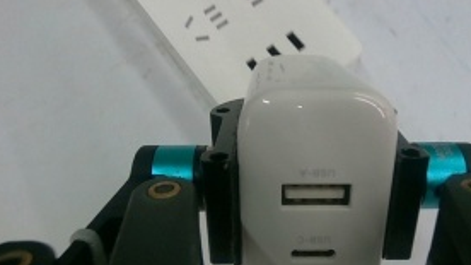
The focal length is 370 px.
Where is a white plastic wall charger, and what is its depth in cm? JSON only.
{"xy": [318, 129], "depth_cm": 7.9}
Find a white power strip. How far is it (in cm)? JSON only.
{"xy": [236, 12], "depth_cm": 21.5}
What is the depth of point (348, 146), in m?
0.081
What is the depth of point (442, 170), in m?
0.090
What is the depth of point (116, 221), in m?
0.078
